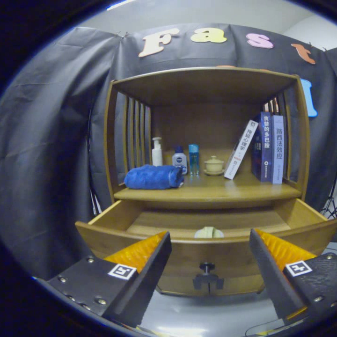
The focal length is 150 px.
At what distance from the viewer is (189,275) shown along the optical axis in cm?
20.5

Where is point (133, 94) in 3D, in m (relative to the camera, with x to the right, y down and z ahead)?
(-0.152, -0.312, 0.503)

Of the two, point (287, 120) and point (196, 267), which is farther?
point (287, 120)

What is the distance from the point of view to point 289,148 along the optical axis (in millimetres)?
368

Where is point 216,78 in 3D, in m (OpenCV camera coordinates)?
(0.121, -0.318, 0.377)

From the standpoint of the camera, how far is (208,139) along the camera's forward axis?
0.69 meters

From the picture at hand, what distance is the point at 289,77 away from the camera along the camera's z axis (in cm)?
25.4

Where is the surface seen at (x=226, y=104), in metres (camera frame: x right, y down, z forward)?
(0.256, -0.359, 0.639)

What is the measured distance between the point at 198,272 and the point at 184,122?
2.228 ft

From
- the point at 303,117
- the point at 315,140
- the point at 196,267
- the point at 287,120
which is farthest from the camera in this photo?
the point at 315,140

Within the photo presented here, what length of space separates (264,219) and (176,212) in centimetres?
30.3

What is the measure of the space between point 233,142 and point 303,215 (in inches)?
19.54

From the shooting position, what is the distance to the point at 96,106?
750 mm

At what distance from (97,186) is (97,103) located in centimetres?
52.9

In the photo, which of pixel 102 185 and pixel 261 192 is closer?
pixel 261 192

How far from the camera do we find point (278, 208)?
0.40 metres

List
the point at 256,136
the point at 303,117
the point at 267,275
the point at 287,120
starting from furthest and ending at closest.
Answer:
the point at 256,136 > the point at 287,120 > the point at 303,117 > the point at 267,275

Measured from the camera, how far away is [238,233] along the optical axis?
343 millimetres

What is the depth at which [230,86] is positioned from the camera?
0.43m

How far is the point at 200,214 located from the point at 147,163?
0.35 m

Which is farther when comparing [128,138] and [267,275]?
[128,138]

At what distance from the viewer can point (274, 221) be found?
0.36 meters

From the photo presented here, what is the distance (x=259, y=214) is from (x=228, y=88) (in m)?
0.53
